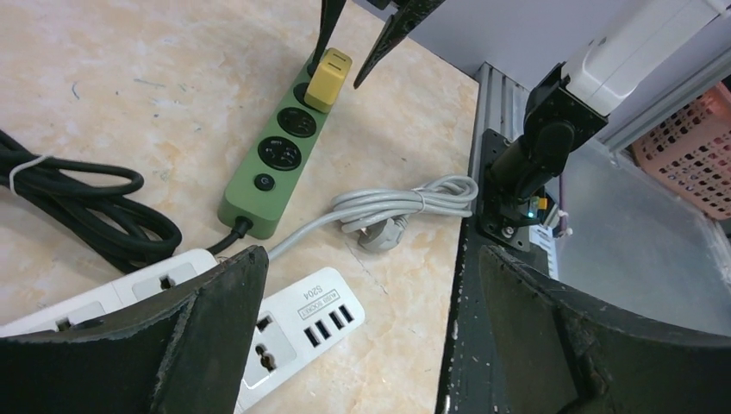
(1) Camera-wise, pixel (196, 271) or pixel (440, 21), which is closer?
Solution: Pixel (196, 271)
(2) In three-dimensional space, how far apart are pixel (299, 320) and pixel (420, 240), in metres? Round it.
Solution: About 0.17 m
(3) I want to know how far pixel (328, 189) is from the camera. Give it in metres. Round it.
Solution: About 0.35 m
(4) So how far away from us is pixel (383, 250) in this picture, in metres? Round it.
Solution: About 0.33 m
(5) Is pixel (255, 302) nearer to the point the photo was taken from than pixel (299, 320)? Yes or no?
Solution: Yes
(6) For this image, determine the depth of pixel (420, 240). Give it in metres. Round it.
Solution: About 0.37 m
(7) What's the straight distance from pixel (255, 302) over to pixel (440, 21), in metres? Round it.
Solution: About 0.66 m
